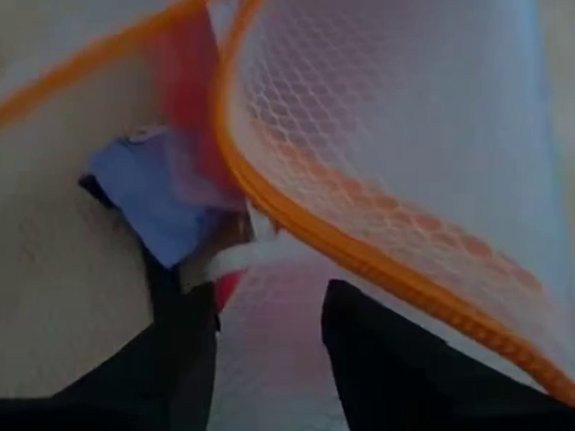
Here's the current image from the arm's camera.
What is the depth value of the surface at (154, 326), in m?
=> Relative to the camera, the surface at (154, 326) sits at a depth of 0.078 metres.
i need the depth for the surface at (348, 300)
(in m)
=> In camera coordinates, the surface at (348, 300) has a depth of 0.096 metres.
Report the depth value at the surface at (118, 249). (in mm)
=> The surface at (118, 249) lies at roughly 142 millimetres from the camera.
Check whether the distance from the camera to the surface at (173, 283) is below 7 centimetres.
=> no
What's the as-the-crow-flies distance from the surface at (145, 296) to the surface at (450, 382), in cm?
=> The 3D distance between the surface at (145, 296) and the surface at (450, 382) comes to 10.0 centimetres.
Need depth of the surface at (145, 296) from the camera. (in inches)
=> The distance from the camera to the surface at (145, 296) is 5.5 inches.
